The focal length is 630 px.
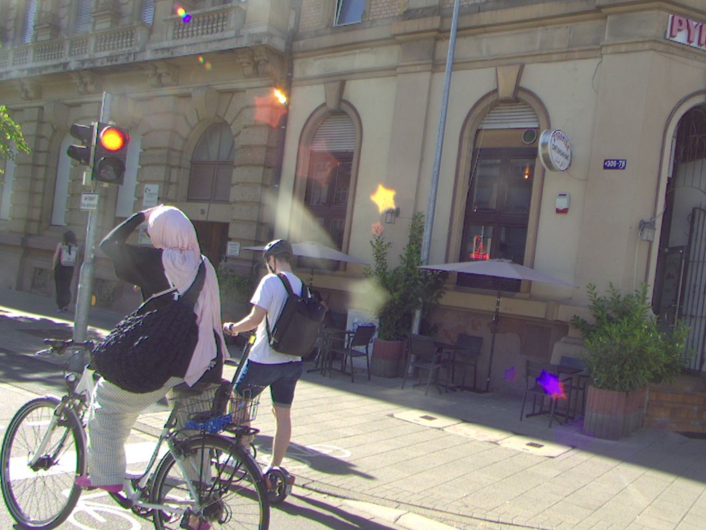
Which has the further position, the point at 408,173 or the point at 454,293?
the point at 408,173

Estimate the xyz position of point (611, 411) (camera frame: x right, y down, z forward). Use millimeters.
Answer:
(3296, 1799, 7651)

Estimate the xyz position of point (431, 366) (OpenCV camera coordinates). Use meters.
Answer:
(1.25, 1.54, 9.89)

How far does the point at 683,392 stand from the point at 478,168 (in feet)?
17.1

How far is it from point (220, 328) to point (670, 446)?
676 centimetres

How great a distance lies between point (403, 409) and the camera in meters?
8.42

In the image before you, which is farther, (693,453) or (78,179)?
(78,179)

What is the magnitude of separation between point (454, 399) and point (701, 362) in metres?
4.38

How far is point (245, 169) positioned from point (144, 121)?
4.47 meters

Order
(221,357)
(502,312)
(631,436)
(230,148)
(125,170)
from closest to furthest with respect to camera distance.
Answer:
(221,357) → (631,436) → (125,170) → (502,312) → (230,148)

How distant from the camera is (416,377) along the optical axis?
37.0ft

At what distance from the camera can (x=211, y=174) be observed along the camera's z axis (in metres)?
16.5

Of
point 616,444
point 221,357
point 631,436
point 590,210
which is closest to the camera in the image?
point 221,357

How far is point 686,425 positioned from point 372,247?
21.4 ft

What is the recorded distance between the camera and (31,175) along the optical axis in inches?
834

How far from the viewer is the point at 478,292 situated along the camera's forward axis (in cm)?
1094

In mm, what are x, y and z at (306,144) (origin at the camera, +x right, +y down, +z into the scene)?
(-957, -2488, 14115)

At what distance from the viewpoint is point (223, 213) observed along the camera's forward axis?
15.7 meters

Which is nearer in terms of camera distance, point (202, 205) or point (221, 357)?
point (221, 357)

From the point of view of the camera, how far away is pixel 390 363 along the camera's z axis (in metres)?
10.9

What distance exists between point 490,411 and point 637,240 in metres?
3.43

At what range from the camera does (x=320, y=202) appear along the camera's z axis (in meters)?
14.9

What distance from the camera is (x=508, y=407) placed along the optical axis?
925cm
